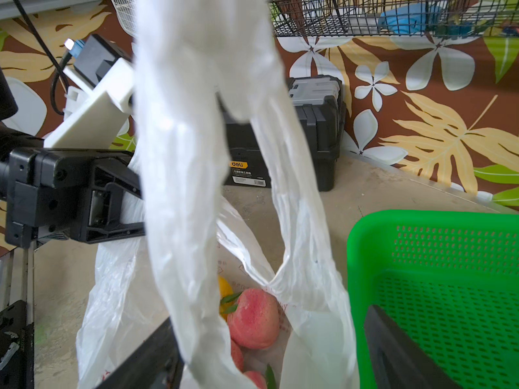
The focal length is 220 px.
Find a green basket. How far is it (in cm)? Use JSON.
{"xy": [472, 287], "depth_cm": 30.9}
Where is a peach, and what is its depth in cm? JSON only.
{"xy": [251, 318], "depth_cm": 27.9}
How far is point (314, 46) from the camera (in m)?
0.53
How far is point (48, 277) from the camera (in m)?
0.47
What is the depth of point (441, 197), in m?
0.43
